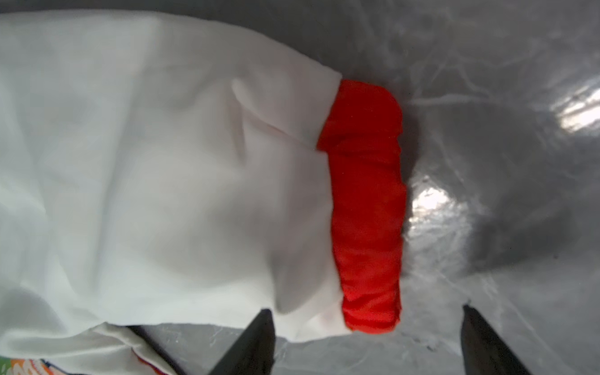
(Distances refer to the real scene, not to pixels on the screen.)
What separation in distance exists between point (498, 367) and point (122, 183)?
4.44 inches

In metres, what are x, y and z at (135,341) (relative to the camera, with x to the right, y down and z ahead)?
(-0.100, 0.089, 0.221)

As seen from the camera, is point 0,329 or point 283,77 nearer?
point 283,77

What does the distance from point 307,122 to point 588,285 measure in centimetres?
10.0

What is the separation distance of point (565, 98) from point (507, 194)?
0.096 feet

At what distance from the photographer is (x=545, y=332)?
99mm

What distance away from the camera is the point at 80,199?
0.117 m

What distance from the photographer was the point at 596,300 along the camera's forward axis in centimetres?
8.5

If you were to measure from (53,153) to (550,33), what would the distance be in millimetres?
151

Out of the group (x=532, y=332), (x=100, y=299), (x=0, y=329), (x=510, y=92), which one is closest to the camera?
(x=510, y=92)

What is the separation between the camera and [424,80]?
0.252 feet

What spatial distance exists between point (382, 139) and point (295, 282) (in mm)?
48

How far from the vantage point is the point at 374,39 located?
0.078 meters

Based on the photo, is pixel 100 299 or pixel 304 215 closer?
pixel 304 215

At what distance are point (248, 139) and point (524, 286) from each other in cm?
10.0

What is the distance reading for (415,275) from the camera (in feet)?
0.368

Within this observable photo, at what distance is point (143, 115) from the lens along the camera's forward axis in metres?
0.095

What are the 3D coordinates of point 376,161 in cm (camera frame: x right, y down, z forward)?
(2.1, -0.7, 8.0)

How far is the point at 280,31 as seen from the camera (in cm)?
8.9

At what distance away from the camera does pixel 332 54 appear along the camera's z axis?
0.085 m

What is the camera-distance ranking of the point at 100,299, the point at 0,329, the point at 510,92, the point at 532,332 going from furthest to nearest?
the point at 0,329 > the point at 100,299 > the point at 532,332 > the point at 510,92

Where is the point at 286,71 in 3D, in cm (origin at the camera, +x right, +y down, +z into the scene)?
(-0.3, -3.0, 8.1)
